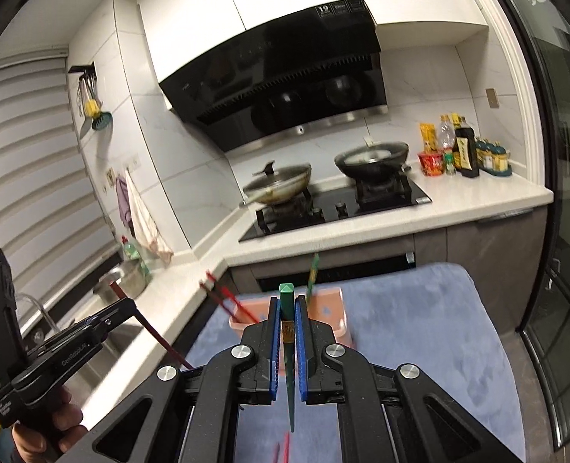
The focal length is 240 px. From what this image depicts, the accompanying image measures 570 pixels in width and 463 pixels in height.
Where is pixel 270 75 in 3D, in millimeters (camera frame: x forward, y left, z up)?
(795, 58, 611)

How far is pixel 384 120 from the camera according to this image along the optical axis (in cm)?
105.2

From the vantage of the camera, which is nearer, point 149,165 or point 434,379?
point 434,379

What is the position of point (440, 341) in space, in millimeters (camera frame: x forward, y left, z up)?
(331, -280, -194)

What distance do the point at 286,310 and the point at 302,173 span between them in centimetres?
90.0

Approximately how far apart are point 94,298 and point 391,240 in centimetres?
124.5

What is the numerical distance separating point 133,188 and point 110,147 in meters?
0.242

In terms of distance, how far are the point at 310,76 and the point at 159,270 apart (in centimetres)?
109.4

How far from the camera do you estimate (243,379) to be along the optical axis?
6.6 centimetres

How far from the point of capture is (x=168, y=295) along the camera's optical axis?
0.736m

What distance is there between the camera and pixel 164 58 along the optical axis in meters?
0.756

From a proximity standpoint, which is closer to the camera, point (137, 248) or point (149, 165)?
point (149, 165)

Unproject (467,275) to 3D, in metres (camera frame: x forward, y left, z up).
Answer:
(0.441, -0.431, -0.096)

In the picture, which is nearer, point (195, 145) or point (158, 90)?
point (158, 90)

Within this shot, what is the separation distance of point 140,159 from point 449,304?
109.0 cm

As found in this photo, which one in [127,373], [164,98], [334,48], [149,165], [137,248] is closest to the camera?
[127,373]

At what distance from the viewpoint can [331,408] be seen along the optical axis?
0.305m

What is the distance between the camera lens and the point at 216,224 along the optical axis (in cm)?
111.9

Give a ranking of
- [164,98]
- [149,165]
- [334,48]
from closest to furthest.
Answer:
[334,48] → [149,165] → [164,98]

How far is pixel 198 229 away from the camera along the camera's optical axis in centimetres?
99.2

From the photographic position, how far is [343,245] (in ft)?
2.453

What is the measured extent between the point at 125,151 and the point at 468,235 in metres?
1.333

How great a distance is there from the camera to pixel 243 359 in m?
0.070
